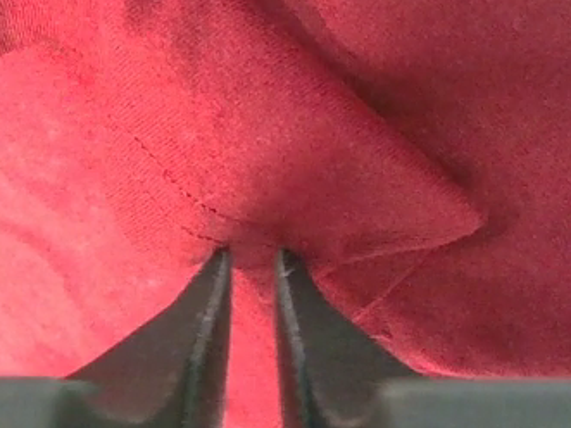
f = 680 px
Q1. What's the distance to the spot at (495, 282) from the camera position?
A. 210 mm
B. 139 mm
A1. B

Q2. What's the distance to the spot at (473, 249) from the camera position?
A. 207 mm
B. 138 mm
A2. B

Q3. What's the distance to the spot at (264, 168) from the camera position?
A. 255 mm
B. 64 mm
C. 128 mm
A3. C

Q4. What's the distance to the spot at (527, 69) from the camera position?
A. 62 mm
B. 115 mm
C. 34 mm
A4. B

